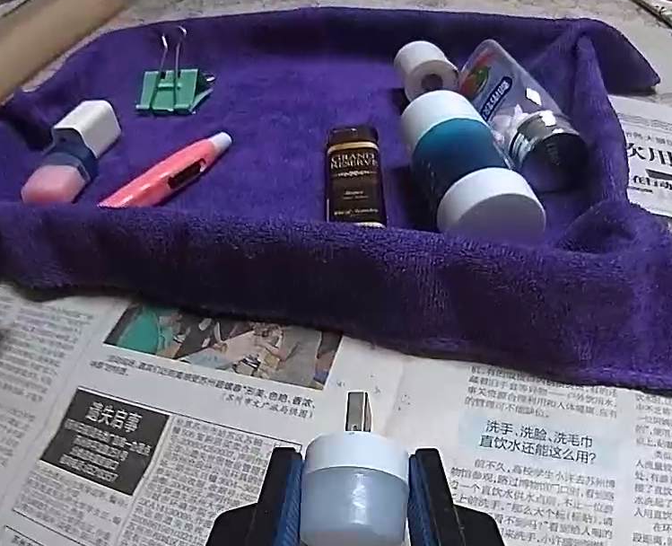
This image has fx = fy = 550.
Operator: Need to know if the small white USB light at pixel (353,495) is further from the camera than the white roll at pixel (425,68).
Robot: No
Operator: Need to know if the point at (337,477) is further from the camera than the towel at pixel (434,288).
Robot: No
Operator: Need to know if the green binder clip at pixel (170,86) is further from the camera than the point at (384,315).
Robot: Yes
